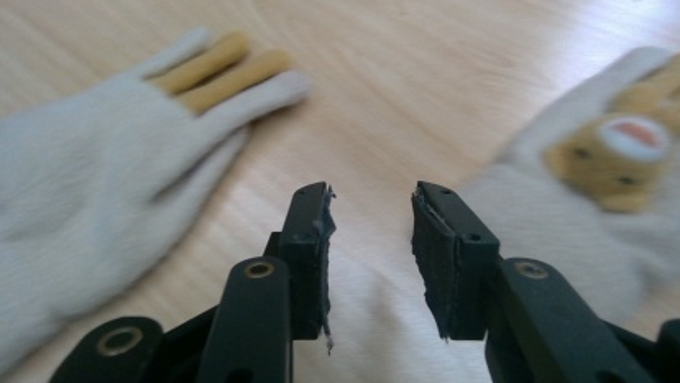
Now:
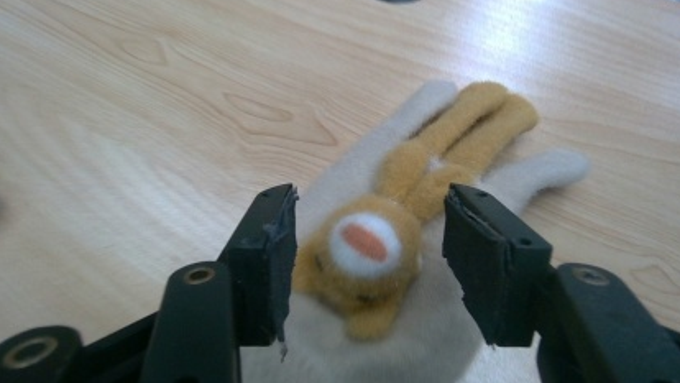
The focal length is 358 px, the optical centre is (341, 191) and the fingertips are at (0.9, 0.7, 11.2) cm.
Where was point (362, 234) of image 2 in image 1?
[636, 129]
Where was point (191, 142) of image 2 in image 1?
[437, 71]
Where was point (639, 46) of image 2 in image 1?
out of view
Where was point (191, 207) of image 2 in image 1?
[444, 116]
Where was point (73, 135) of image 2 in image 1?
[346, 54]
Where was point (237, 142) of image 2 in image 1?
[472, 77]
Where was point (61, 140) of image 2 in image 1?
[340, 58]
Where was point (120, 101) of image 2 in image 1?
[377, 36]
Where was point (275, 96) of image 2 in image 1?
[498, 47]
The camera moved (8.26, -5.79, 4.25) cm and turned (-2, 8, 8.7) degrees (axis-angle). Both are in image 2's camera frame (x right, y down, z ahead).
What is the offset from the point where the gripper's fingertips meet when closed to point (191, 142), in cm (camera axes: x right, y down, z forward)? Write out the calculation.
In image 1: (437, 71)
Lens distortion: small
With the camera's turn undone = (437, 71) rotated by (2, -8, -8.7) degrees = (366, 51)
Shift in x = 366 - 191 = 175 px
Pixels from centre = 366 - 341 = 25 px
Depth = (focal length · move right - pixels from centre · move ahead) / shift = (358 · 8.26 - 25 · 4.25) / 175 = (2957.08 - 106.25) / 175 = 2850.83 / 175 = 16.3 cm
Right of the camera = (x - centre x) · depth / focal length = (191 - 341) · 16.3 / 358 = -6.8 cm
Down from the camera = (y - centre y) · depth / focal length = (142 - 191) · 16.3 / 358 = -2.2 cm
From the fingertips = (right, down, depth) - fingertips = (-6.8, -2.2, 16.3) - (0.9, 0.7, 11.2) = (-7.7, -2.9, 5.1) cm
Would closing now pinch that exact spot? no
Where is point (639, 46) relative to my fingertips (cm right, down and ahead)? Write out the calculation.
In image 1: out of view, so can't triangulate
Estimated depth ≈ 22.0 cm
Right of the camera ≈ 18.5 cm
Down from the camera ≈ -9.0 cm
From the fingertips = (right, down, depth) - fingertips = (18.5, -9.0, 22.0) - (0.9, 0.7, 11.2) = (17.6, -9.7, 10.8) cm
Would closing now pinch that exact spot? no
